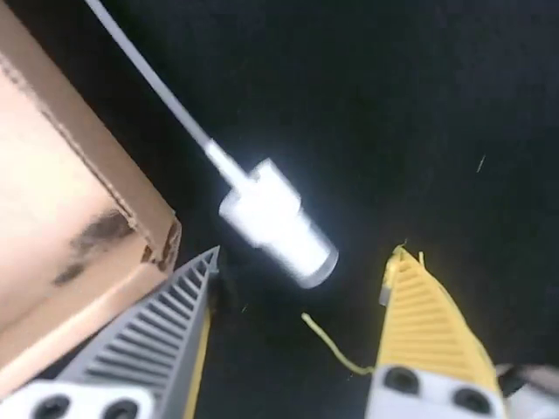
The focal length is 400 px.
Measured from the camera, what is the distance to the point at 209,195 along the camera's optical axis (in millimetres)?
150

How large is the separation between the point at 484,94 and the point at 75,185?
0.515 ft

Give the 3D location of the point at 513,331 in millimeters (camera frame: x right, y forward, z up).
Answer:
(107, 175, -55)

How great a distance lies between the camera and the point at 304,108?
5.84 inches

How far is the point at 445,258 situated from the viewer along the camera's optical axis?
0.541 feet

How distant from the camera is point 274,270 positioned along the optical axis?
15.8cm

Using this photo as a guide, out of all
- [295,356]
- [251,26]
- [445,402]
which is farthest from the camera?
[295,356]

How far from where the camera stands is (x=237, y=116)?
146 millimetres

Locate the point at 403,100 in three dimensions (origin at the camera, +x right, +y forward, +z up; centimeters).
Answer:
(5.1, 15.2, 4.0)

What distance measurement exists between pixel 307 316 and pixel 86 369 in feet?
0.324

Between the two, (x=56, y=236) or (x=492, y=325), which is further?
(x=492, y=325)

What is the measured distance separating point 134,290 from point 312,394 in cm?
10.2

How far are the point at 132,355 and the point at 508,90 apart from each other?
16.1 centimetres

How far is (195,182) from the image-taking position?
0.148 meters

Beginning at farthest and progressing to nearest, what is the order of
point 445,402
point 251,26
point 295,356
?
point 295,356, point 251,26, point 445,402

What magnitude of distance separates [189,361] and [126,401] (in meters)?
0.024

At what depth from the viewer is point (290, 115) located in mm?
148

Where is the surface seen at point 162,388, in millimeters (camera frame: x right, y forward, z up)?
(-21, 79, -36)

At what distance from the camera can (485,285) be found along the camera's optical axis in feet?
0.556

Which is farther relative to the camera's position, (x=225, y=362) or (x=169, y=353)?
(x=225, y=362)

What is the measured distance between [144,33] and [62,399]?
0.115m

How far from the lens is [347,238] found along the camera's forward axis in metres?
0.159

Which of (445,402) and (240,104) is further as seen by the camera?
(240,104)
